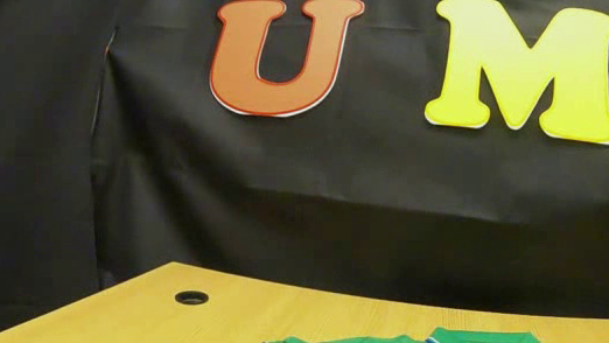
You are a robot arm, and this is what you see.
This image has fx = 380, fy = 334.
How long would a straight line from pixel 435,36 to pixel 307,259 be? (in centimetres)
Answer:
approx 49.8 cm
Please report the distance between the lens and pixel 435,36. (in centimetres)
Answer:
Around 58.0 cm.
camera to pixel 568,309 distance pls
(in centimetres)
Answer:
Looks like 47.0 cm.
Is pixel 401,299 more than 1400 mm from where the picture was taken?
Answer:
No.
